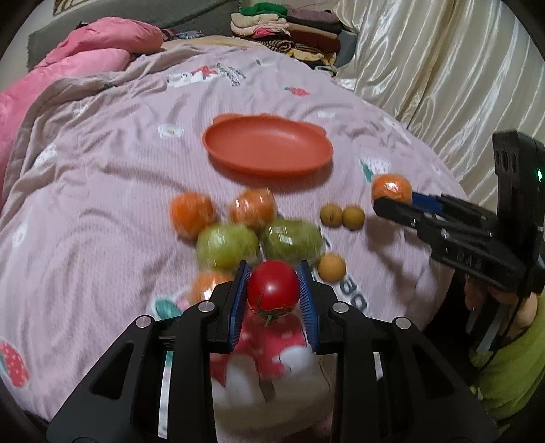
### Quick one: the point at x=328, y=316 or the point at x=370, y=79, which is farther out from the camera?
the point at x=370, y=79

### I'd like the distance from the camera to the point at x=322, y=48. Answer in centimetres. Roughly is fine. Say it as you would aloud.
one hundred thirty-three centimetres

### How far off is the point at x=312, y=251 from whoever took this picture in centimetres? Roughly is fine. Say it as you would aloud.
seventeen centimetres

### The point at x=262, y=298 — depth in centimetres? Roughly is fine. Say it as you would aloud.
ten centimetres

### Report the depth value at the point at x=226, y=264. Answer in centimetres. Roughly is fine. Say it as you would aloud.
fifteen centimetres

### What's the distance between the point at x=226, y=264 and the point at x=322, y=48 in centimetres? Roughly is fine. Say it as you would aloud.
one hundred ninety-seven centimetres

